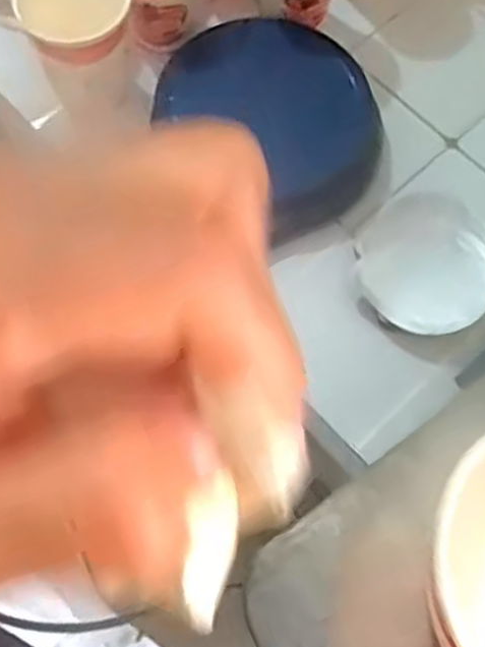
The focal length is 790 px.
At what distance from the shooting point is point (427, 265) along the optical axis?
47.2cm

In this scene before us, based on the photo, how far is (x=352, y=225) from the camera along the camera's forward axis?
0.506 m

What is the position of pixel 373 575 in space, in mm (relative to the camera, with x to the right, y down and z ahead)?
(33, 63, 204)

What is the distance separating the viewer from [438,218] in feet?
1.577

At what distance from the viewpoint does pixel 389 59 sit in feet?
1.821

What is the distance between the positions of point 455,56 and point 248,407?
0.502m

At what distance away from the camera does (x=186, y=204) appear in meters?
0.127

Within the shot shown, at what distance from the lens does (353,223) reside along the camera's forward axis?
0.506 m

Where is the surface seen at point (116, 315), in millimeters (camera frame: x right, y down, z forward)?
(-20, -1, 123)

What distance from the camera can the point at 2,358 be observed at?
0.415 ft

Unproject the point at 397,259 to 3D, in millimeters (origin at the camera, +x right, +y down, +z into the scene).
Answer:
(91, -39, 473)

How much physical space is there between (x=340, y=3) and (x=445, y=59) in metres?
0.085

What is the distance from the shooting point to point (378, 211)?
1.671 ft

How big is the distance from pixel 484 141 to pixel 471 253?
0.347ft

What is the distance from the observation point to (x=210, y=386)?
126 millimetres
